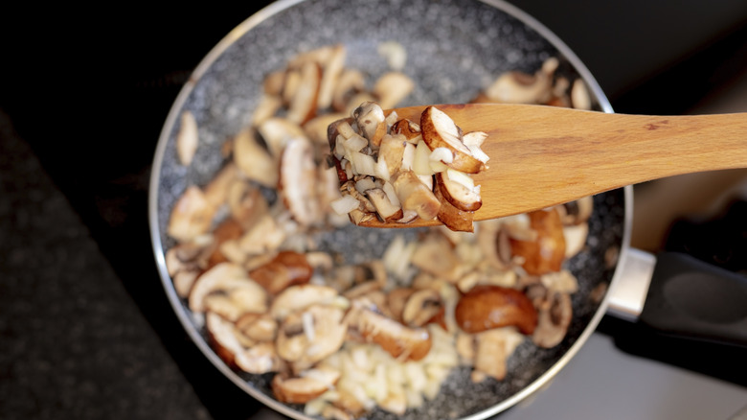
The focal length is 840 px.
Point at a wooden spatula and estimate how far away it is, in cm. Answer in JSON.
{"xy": [584, 152], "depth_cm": 37.8}
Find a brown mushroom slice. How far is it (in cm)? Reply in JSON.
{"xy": [300, 181], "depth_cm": 46.3}
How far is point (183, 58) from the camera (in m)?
0.488
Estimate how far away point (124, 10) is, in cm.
48.4
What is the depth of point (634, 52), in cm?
48.7
